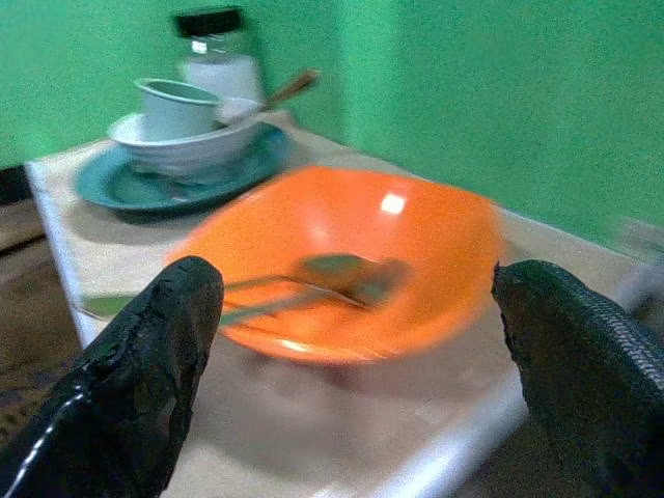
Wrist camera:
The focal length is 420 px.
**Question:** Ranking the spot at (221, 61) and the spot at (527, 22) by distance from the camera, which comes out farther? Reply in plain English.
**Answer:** In terms of distance to the camera, between the spot at (221, 61) and the spot at (527, 22) the larger belongs to the spot at (221, 61).

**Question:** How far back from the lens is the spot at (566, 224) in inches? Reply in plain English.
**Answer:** The spot at (566, 224) lies at roughly 12.4 inches from the camera.

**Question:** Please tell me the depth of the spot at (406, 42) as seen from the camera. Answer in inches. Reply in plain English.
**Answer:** In camera coordinates, the spot at (406, 42) has a depth of 14.6 inches.

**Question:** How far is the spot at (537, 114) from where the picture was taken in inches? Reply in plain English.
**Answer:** The distance from the camera to the spot at (537, 114) is 11.7 inches.

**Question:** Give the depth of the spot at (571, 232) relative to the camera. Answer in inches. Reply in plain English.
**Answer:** The spot at (571, 232) is at a depth of 12.3 inches.

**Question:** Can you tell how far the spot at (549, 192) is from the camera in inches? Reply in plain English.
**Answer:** Measured from the camera, the spot at (549, 192) is 12.4 inches away.

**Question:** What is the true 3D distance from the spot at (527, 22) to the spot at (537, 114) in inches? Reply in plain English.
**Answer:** The real-world distance between the spot at (527, 22) and the spot at (537, 114) is approximately 2.4 inches.

